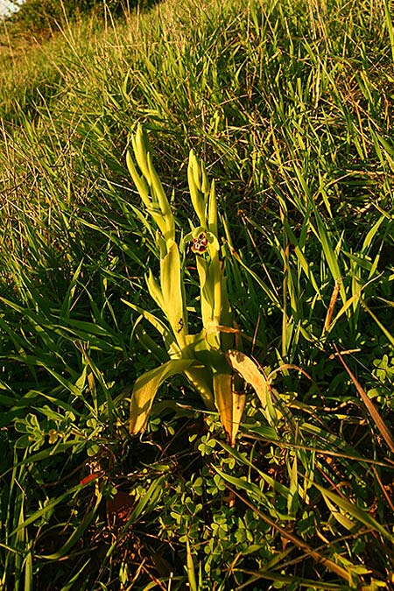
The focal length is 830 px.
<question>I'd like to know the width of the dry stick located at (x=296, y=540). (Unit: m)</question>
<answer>~0.005 metres</answer>
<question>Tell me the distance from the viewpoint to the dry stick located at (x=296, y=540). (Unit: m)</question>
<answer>~0.547 metres</answer>
